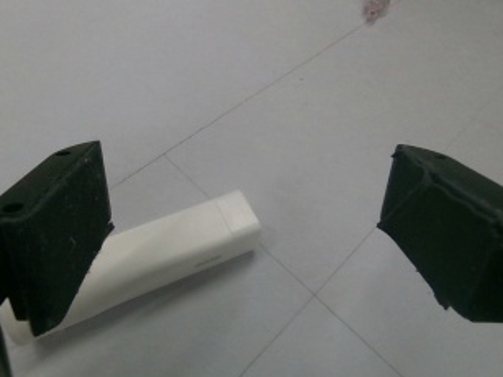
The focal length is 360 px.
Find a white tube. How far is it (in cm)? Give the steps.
Location: (185, 241)
Opposite edges: (130, 229), (155, 288)
Apparent size = √((155 - 130)² + (288 - 229)²) = 64 px
Actual size ≈ 2.3 cm
Depth = focal length · actual size / apparent size = 360 · 2.3 / 64 = 12.9 cm
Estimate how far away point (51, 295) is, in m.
0.07
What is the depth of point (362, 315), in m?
0.13
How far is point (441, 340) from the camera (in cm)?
13.0
